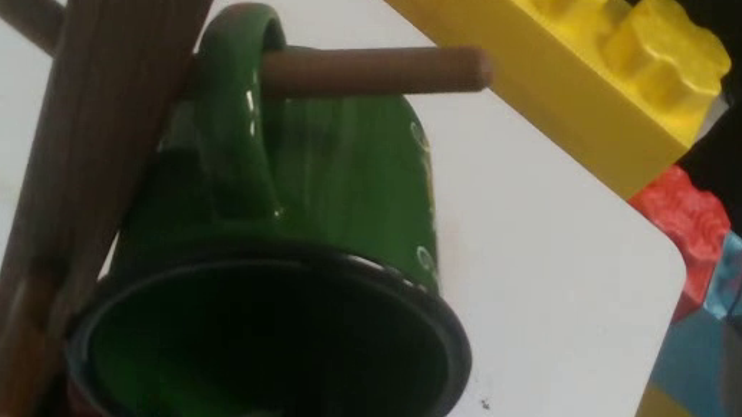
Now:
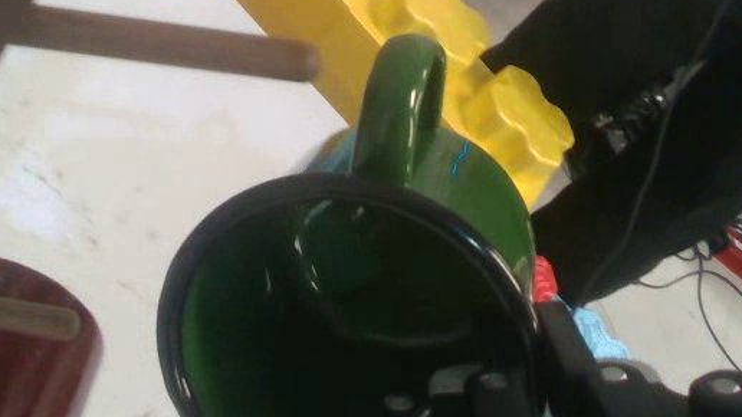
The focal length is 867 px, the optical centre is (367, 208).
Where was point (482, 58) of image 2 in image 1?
out of view
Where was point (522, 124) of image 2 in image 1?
[671, 55]
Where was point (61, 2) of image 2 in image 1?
hidden
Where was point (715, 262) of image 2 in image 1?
out of view
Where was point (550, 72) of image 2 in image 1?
out of view
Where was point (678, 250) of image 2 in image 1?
out of view
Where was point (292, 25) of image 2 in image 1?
out of view
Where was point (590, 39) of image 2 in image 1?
out of view
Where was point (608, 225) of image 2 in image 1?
out of view
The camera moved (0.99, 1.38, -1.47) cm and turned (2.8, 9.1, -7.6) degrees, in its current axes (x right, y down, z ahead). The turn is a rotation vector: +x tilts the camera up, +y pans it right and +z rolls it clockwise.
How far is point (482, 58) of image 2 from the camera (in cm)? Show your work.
Match in image 1: out of view, so can't triangulate
Depth ≈ 107.0 cm
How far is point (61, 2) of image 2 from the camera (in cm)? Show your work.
Match in image 1: hidden, so can't triangulate
Depth ≈ 55.8 cm
